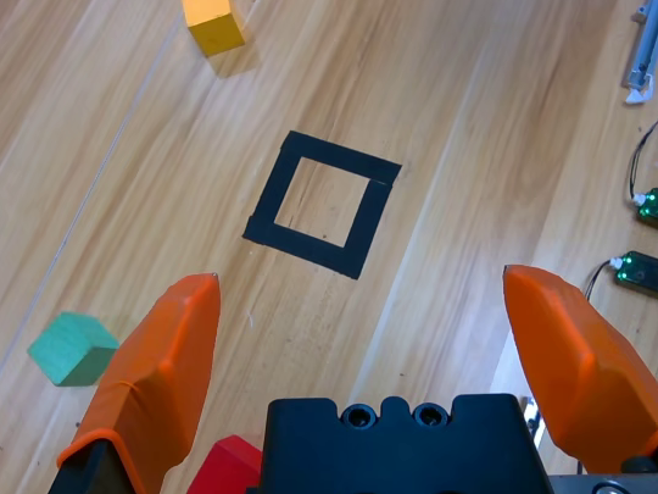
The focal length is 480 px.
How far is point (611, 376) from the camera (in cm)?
9.1
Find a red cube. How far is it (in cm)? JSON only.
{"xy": [227, 479], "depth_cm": 31.5}
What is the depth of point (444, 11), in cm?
42.1
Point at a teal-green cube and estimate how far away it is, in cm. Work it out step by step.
Location: (72, 348)
Opposite edges: (49, 380), (99, 322)
Apparent size = √((99 - 49)² + (380 - 322)²) = 77 px
Actual size ≈ 5.6 cm
Distance from the camera = focal length × actual size / apparent size = 480 × 5.6 / 77 = 34.9 cm
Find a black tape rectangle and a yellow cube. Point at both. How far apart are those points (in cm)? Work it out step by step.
Black tape rectangle: at (323, 203), depth ≈ 39.5 cm
Yellow cube: at (213, 18), depth ≈ 40.6 cm
Difference across the image ≈ 18.5 cm
Depth difference = 40.6 - 39.5 = 1.1 cm
Total distance = √(difference across the image² + depth difference²) = √(18.5² + 1.1²) = 18.5 cm
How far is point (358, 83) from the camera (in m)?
0.42
